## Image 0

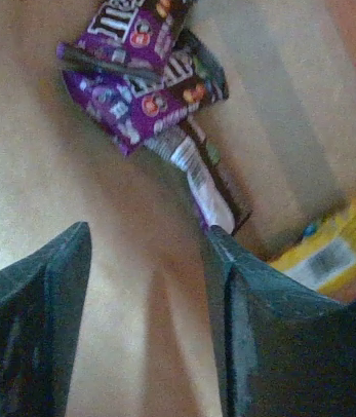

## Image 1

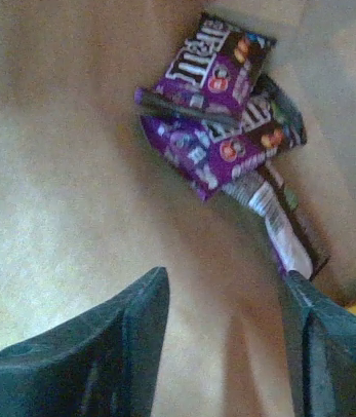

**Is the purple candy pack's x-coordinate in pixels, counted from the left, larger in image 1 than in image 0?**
yes

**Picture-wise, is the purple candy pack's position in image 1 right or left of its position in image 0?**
right

